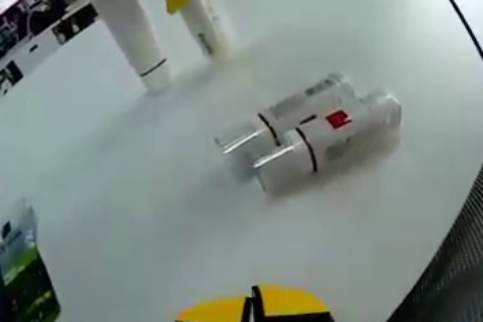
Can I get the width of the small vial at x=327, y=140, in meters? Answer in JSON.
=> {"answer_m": 0.034}
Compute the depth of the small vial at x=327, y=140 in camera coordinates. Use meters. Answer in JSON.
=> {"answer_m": 0.191}
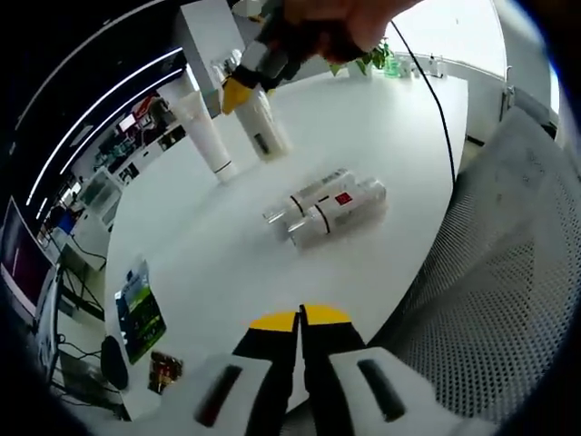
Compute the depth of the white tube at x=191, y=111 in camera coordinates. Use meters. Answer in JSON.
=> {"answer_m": 0.246}
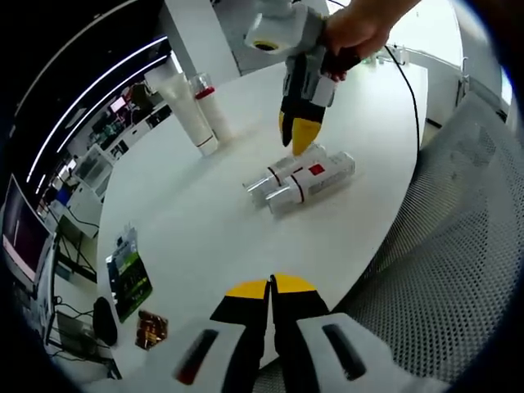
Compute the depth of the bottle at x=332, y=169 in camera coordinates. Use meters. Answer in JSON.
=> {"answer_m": 0.190}
